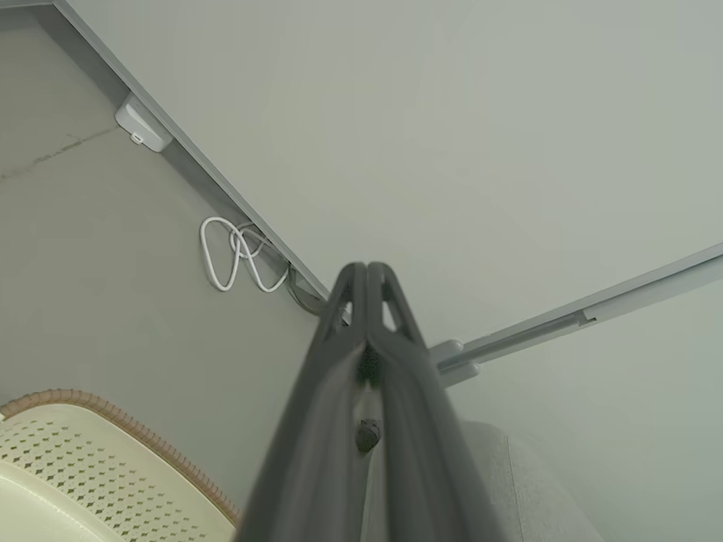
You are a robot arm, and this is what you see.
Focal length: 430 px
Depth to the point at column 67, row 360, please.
Estimated at 512 mm.

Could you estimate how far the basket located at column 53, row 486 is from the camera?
About 419 mm from the camera.

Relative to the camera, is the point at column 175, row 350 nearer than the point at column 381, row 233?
Yes.

